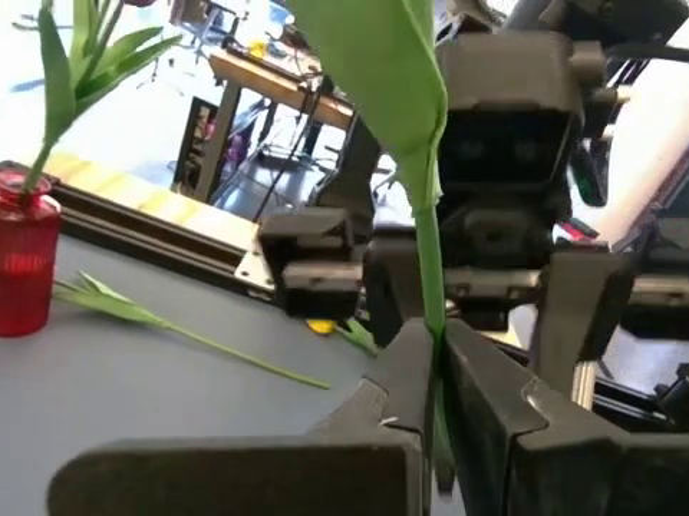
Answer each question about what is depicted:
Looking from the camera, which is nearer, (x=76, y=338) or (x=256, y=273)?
(x=76, y=338)

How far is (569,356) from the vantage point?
14.6cm

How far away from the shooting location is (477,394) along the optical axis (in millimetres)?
70

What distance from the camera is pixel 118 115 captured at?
3.03m

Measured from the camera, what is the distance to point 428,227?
0.309ft

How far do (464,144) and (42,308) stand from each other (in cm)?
40.0

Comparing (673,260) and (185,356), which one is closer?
(673,260)

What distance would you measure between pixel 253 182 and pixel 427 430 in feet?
8.97

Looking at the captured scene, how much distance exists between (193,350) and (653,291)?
409 millimetres

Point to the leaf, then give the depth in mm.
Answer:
(388, 72), 82 mm

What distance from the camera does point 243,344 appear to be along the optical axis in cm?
49.8

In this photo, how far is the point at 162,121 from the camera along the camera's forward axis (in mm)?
3224

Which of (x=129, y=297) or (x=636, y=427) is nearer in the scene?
(x=129, y=297)

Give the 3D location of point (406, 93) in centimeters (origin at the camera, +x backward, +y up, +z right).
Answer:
(-8.3, 3.0, 1.1)

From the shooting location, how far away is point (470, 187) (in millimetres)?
173

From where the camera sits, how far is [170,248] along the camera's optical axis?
0.58m

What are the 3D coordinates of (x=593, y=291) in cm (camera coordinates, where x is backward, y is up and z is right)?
(-15.0, -1.2, 8.5)

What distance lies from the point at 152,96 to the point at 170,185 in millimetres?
1354
